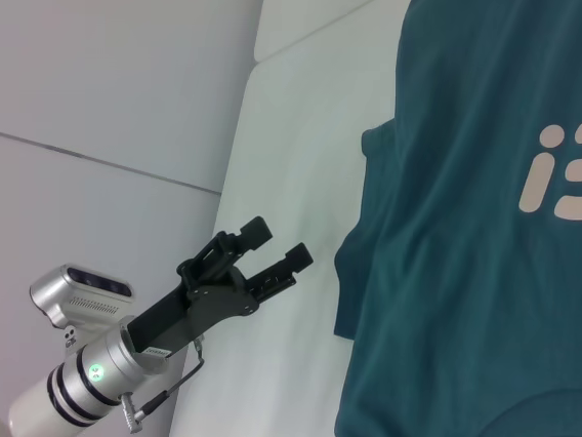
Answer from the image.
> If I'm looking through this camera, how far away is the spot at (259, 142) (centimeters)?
75.7
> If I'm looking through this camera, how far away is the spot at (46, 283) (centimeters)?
48.9
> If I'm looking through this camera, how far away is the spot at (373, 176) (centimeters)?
50.8
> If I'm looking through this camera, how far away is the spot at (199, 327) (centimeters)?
49.5
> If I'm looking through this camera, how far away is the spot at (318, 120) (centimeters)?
63.5
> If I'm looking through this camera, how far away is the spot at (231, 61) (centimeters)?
86.4
